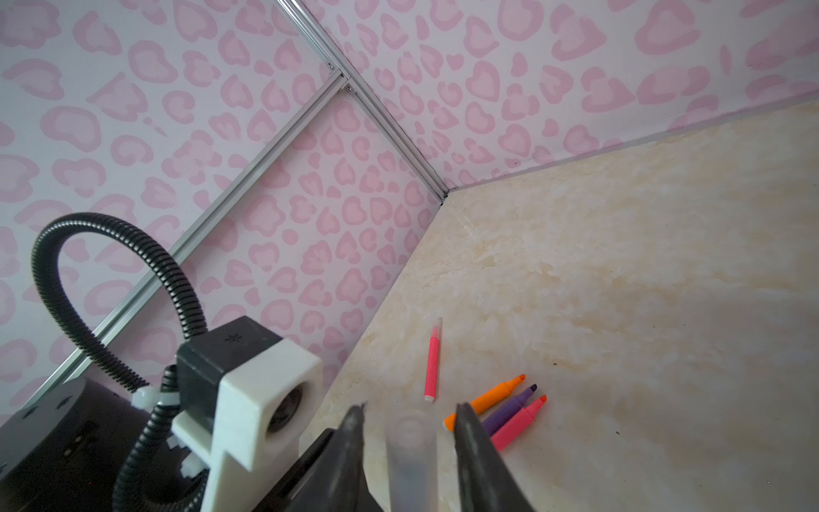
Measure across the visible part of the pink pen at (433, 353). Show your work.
Actual size ≈ 13.4 cm
Edges: (429, 401), (436, 320)
Size in pixels = sqrt((436 - 429)^2 + (401 - 320)^2) = 81 px
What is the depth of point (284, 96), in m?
0.656
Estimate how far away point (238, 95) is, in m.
0.610
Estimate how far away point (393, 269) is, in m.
0.820
